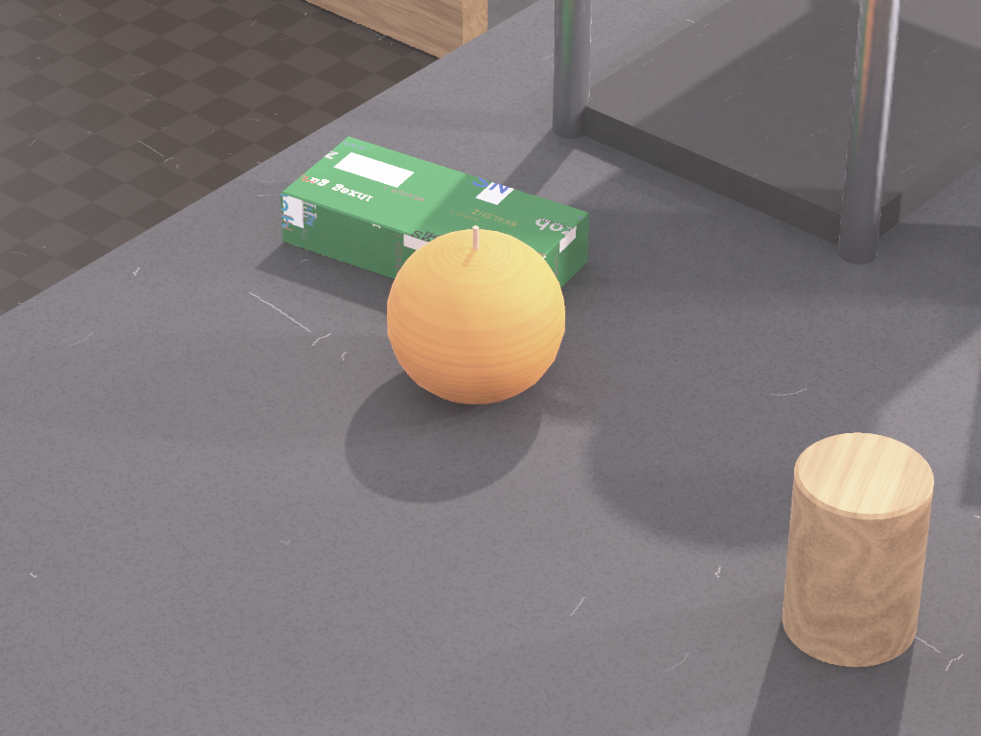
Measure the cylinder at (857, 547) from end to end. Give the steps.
Actual span ≈ 8.7 cm
Edge pixels: (848, 666), (867, 433)
Apparent span = √((867 − 848)² + (666 − 433)²) = 234 px
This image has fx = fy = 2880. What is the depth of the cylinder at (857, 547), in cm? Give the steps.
Depth = focal length × actual span ÷ apparent span = 2880 × 8.7 ÷ 234 = 107.1 cm
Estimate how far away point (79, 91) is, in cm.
291.7
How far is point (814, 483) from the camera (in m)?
1.050
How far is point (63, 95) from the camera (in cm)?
291.1
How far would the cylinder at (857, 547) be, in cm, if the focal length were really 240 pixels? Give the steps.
Depth = focal length × actual span ÷ apparent span = 240 × 8.7 ÷ 234 = 8.9 cm
